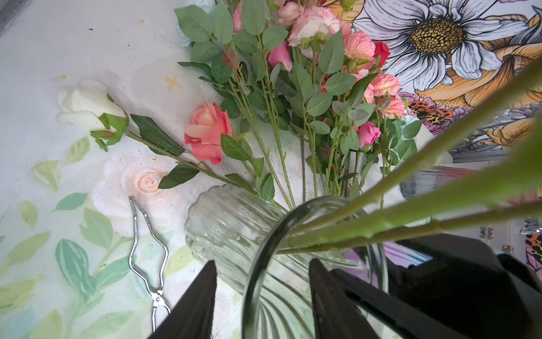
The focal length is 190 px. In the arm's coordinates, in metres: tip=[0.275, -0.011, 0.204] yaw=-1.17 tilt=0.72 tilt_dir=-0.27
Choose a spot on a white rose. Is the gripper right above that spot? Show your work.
White rose: at (87, 104)
Going straight down, the gripper lands at: (198, 212)
Error right in the picture ≈ -0.112 m
Error up in the picture ≈ 0.113 m
Picture right, in the arm's axes = (cos(yaw), sin(yaw)) = (cos(-1.17), sin(-1.17)) = (0.390, -0.921)
Picture up, in the arm's axes = (-sin(yaw), cos(yaw)) = (0.921, 0.390)
Move = error right · picture right + error up · picture up = -0.112 · (0.390, -0.921) + 0.113 · (0.921, 0.390) = (0.060, 0.147) m
Target = tip + move = (0.275, -0.011) + (0.060, 0.147) = (0.335, 0.136) m
Length of the move = √(0.060² + 0.147²) = 0.159 m
Lined up (within 0.02 m)? 0.159 ≥ 0.02, so no
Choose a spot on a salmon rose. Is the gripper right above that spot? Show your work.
Salmon rose: at (208, 132)
Going straight down, the gripper lands at: (198, 212)
Error right in the picture ≈ 0.001 m
Error up in the picture ≈ 0.096 m
Picture right, in the arm's axes = (cos(yaw), sin(yaw)) = (cos(-1.17), sin(-1.17)) = (0.390, -0.921)
Picture up, in the arm's axes = (-sin(yaw), cos(yaw)) = (0.921, 0.390)
Move = error right · picture right + error up · picture up = 0.001 · (0.390, -0.921) + 0.096 · (0.921, 0.390) = (0.089, 0.037) m
Target = tip + move = (0.275, -0.011) + (0.089, 0.037) = (0.364, 0.026) m
Length of the move = √(0.089² + 0.037²) = 0.096 m
Lined up (within 0.02 m)? 0.096 ≥ 0.02, so no
